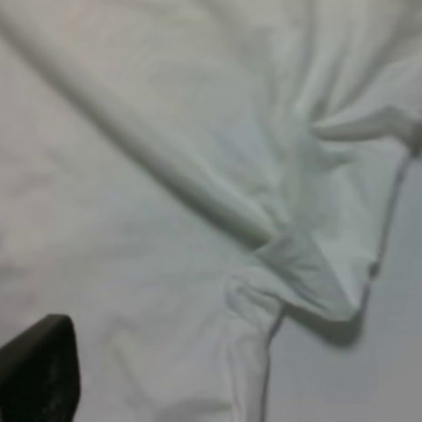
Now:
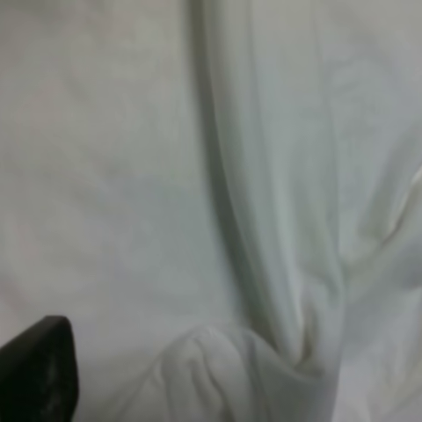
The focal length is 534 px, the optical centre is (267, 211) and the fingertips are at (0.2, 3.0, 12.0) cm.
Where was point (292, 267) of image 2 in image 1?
[242, 197]
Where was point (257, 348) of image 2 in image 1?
[263, 253]
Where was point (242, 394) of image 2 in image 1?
[281, 286]
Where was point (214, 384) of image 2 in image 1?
[264, 294]
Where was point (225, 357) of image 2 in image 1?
[255, 274]
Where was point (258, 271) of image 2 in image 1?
[230, 215]
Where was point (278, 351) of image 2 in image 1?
[269, 241]
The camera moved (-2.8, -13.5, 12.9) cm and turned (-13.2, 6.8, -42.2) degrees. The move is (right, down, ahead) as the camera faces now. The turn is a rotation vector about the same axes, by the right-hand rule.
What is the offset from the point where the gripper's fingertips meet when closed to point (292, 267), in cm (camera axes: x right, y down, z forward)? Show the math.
Match in image 1: (242, 197)
Lens distortion: small
Corrected for the turn = (242, 197) rotated by (13.2, -6.8, 42.2) degrees = (243, 44)
Parallax in y = 44 - 267 = -223 px
Pixels from centre = 44 - 211 = -167 px
Depth = (focal length * move down - pixels from centre * move ahead) / parallax = (534 * (-13.5) - (-167) * 12.9) / (-223) = (-7209 - (-2154.3)) / (-223) = -5054.7 / (-223) = 22.7 cm
Right of the camera = (x - centre x) * depth / focal length = (292 - 267) * 22.7 / 534 = 1.1 cm
Down from the camera = (y - centre y) * depth / focal length = (267 - 211) * 22.7 / 534 = 2.4 cm
Offset = (right, down, depth) - fingertips = (1.1, 2.4, 22.7) - (0.2, 3.0, 12.0) = (0.9, -0.6, 10.7) cm
Between the fingers? no
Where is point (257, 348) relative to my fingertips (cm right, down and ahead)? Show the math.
Match in image 1: (263, 253)
Lens distortion: small
Corrected for the turn = (263, 253) rotated by (13.2, -6.8, 42.2) degrees = (221, 103)
Parallax in y = 103 - 348 = -245 px
Pixels from centre = 103 - 211 = -108 px
Depth = (focal length * move down - pixels from centre * move ahead) / parallax = (534 * (-13.5) - (-108) * 12.9) / (-245) = (-7209 - (-1393.2)) / (-245) = -5815.8 / (-245) = 23.7 cm
Right of the camera = (x - centre x) * depth / focal length = (257 - 267) * 23.7 / 534 = -0.4 cm
Down from the camera = (y - centre y) * depth / focal length = (348 - 211) * 23.7 / 534 = 6.1 cm
Offset = (right, down, depth) - fingertips = (-0.4, 6.1, 23.7) - (0.2, 3.0, 12.0) = (-0.6, 3.1, 11.7) cm
Between the fingers? no
